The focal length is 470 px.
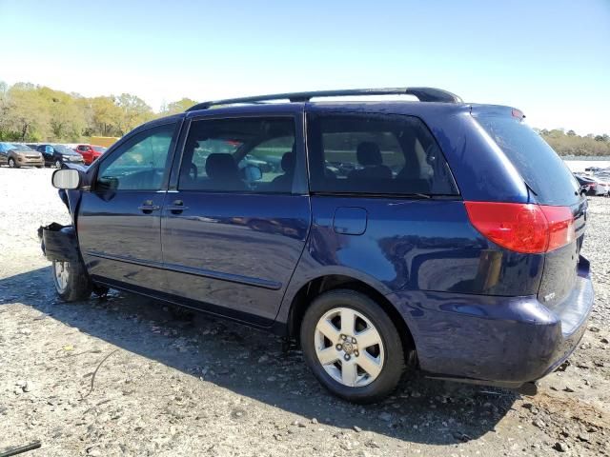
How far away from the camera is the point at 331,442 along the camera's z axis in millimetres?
2531

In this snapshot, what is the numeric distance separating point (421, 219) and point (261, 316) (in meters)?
1.35

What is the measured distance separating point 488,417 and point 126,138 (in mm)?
3560

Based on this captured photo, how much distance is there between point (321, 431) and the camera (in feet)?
8.62

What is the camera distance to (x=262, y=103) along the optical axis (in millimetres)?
3529

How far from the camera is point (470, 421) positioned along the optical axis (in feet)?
8.98

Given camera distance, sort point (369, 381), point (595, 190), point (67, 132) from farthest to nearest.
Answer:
point (67, 132)
point (595, 190)
point (369, 381)

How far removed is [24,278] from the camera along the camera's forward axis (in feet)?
18.1

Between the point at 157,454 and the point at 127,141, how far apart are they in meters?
2.72

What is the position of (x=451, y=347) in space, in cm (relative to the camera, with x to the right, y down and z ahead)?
(78, 64, 249)

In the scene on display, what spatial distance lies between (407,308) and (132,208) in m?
2.48

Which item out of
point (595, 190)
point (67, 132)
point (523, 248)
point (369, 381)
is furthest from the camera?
point (67, 132)

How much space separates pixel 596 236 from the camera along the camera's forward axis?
33.7 feet

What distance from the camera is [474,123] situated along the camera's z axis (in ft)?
8.39

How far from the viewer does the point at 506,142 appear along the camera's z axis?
102 inches

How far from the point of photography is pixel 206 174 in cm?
352

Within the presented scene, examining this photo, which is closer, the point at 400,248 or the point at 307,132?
the point at 400,248

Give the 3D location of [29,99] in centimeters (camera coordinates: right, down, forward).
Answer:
(-4053, -1897, 6869)

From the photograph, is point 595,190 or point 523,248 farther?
point 595,190

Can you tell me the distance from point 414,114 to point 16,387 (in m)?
3.04

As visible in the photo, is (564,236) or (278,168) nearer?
(564,236)

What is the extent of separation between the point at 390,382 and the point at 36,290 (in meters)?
4.15

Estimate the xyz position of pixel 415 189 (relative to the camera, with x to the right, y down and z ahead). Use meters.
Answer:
(0.61, -0.21, 2.60)
